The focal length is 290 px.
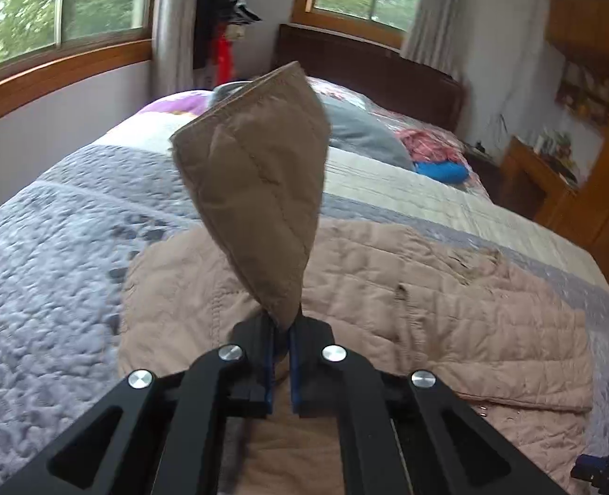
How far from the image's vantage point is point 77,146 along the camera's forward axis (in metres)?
1.04

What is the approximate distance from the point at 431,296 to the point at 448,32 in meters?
2.66

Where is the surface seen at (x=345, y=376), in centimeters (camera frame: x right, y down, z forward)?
(1.1, 3.3, 6.8)

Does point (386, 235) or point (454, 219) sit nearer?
point (386, 235)

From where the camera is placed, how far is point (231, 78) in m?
1.86

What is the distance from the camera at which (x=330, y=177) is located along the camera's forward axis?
54.8cm

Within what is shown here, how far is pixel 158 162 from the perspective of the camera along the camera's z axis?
1.530 ft

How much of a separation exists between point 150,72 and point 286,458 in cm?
194.4

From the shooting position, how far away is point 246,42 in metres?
2.16

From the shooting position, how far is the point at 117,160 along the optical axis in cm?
44.7

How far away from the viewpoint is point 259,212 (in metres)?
0.08

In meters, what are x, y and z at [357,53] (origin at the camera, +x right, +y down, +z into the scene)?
(0.499, -1.680, 2.089)

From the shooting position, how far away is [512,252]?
0.51 m

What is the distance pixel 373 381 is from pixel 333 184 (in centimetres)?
48.9

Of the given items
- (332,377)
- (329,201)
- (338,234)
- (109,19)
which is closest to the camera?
(332,377)

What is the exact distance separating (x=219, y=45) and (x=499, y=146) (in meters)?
2.81

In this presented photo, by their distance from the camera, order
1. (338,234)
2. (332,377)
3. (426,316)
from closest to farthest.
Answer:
1. (332,377)
2. (426,316)
3. (338,234)

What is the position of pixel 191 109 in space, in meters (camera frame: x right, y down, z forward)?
(-0.374, -0.462, 0.837)

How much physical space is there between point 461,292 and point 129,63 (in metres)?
1.82

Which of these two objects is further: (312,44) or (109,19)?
(312,44)

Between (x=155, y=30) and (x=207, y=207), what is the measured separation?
6.322ft

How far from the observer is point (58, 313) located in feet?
0.74

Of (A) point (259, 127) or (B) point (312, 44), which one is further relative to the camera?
(B) point (312, 44)
